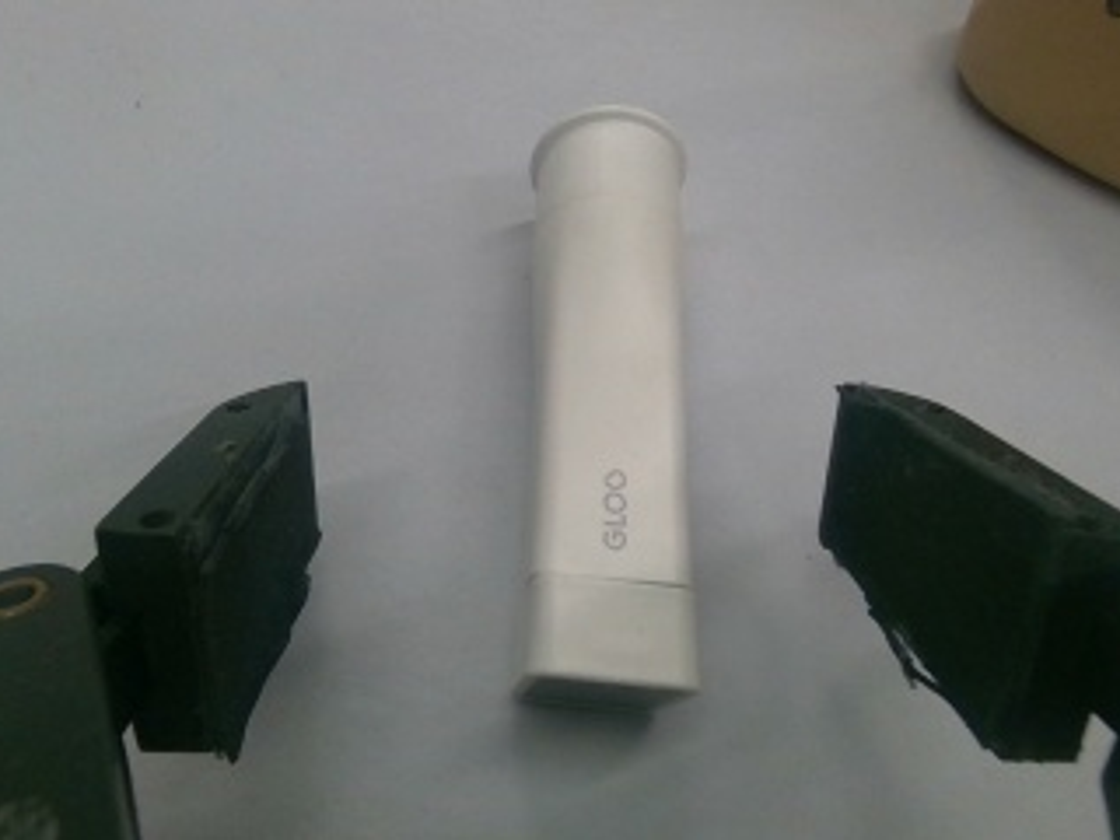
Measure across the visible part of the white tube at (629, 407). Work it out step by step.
Real span ≈ 1.9 cm
Opposite edges: (540, 407), (680, 407)
Span in pixels = 680 - 540 = 140 px
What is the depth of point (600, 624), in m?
0.087
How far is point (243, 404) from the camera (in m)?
0.087
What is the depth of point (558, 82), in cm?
16.6
